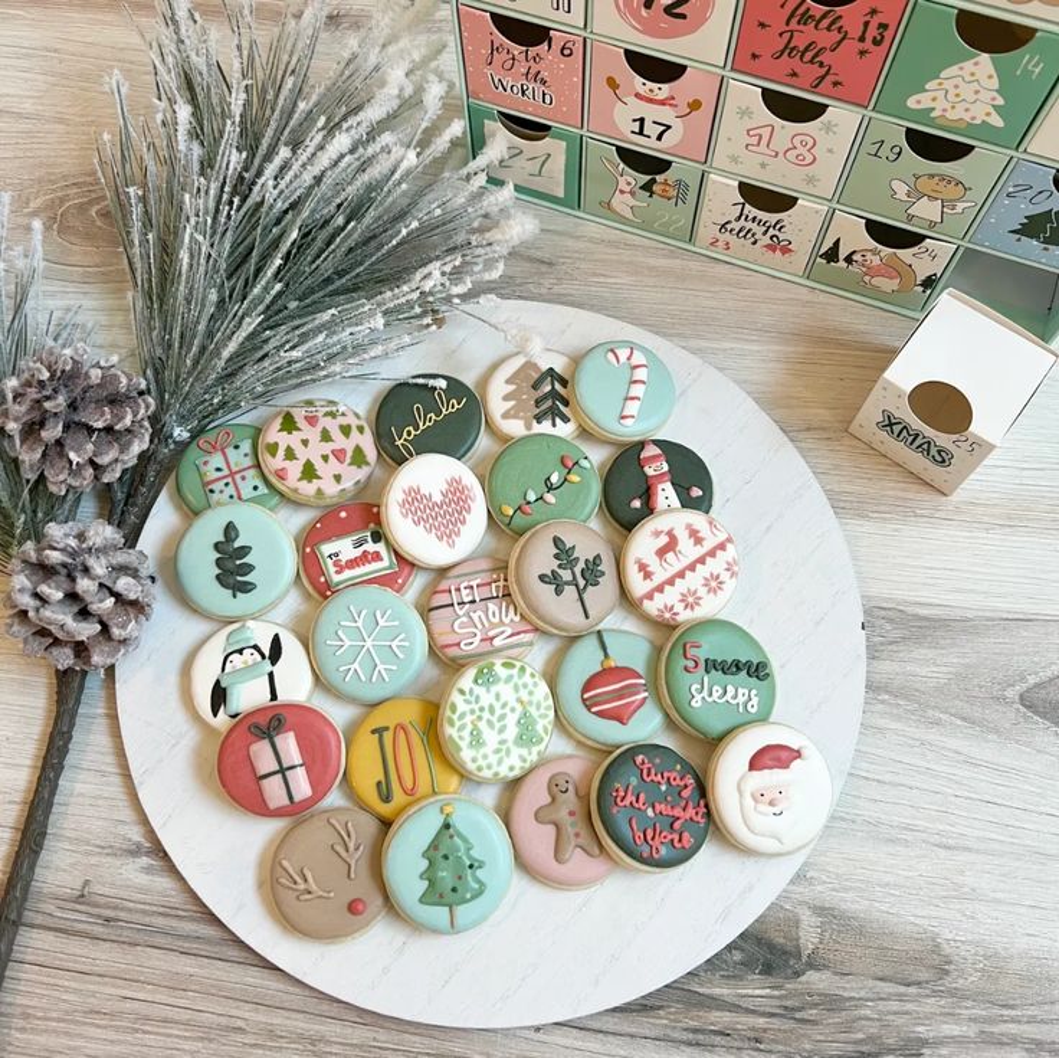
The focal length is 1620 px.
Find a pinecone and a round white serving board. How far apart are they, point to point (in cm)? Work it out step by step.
Pinecone: pixel (79, 595), depth ≈ 57.3 cm
Round white serving board: pixel (537, 916), depth ≈ 58.0 cm
Difference in the image plane ≈ 19.8 cm
Depth difference = 58.0 - 57.3 = 0.7 cm
Distance = √(difference in the image plane² + depth difference²) = √(19.8² + 0.7²) = 19.8 cm
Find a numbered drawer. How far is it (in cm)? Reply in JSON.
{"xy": [921, 177], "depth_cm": 60.4}
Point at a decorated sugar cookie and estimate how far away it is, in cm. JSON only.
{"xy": [769, 789], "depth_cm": 58.2}
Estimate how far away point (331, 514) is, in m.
0.62
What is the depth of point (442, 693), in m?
0.60
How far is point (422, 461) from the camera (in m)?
0.61
